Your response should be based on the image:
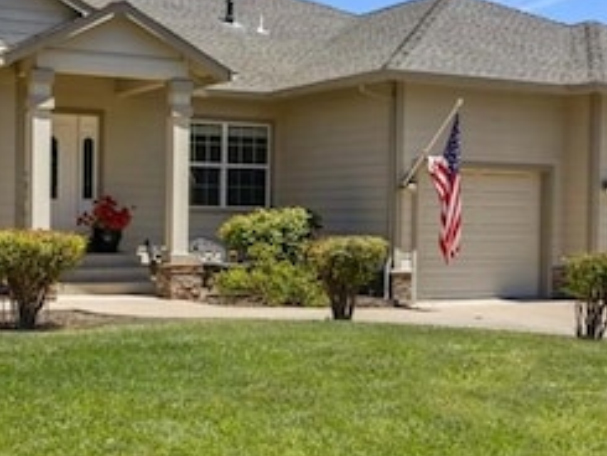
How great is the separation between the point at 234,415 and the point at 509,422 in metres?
1.73

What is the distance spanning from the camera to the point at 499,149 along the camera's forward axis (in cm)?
1817

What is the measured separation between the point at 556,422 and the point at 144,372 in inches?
117

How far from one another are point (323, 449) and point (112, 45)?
35.7ft

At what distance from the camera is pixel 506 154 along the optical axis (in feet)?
59.9

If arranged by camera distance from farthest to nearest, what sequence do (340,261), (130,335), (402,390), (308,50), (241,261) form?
(308,50) → (241,261) → (340,261) → (130,335) → (402,390)

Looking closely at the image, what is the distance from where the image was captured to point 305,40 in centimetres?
2240

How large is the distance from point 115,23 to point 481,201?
22.7ft

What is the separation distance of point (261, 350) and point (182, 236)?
284 inches

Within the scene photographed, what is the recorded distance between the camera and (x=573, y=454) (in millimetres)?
6043

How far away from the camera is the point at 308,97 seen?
62.4 feet

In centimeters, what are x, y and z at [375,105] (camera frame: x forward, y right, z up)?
(1759, 118, 204)

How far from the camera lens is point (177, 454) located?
5726 millimetres

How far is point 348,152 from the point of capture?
718 inches

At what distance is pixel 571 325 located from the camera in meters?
14.2

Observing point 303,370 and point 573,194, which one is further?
point 573,194

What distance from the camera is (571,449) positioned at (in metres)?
6.15

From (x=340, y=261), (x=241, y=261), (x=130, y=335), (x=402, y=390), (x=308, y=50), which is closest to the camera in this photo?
(x=402, y=390)

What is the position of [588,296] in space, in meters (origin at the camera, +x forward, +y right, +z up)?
(11.51, 3.02, -0.73)

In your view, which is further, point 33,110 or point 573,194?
point 573,194

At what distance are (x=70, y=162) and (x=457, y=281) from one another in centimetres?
681

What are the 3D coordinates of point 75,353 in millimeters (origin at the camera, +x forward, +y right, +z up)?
(8650, -1906, -1046)
